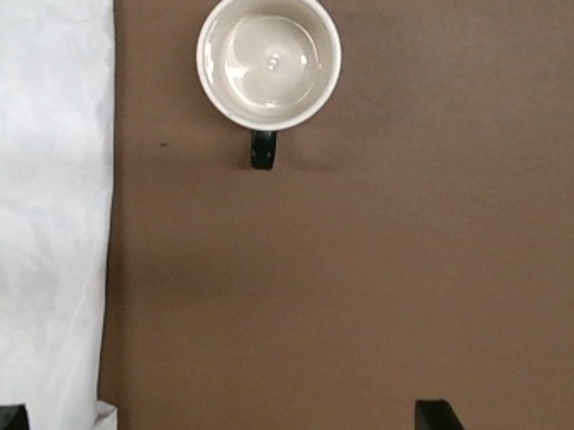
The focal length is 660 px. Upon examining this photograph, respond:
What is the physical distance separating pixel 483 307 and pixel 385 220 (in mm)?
104

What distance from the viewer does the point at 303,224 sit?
0.526 metres

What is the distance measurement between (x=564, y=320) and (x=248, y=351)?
0.830 feet

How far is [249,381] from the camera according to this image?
0.549 metres

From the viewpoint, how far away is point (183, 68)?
51.1cm

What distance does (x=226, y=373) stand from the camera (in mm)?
548

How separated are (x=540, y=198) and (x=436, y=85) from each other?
0.394ft

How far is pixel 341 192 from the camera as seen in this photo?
520mm

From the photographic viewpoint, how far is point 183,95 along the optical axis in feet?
1.687

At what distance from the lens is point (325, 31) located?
43.6 cm

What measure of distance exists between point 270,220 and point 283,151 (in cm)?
5.7

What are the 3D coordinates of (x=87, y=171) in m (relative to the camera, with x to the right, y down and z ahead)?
(-0.160, -0.035, 0.519)

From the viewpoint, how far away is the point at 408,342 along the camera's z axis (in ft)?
1.760

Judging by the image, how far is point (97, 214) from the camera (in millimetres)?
522

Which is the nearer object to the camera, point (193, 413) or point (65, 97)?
point (65, 97)

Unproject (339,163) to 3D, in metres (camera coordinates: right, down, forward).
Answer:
(0.041, -0.041, 0.516)

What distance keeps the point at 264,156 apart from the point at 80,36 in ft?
0.590

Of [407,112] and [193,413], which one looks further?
[193,413]

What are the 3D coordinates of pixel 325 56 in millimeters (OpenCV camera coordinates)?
(27, -111, 454)

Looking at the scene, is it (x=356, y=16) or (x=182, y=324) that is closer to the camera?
(x=356, y=16)

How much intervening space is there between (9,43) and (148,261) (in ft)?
0.677
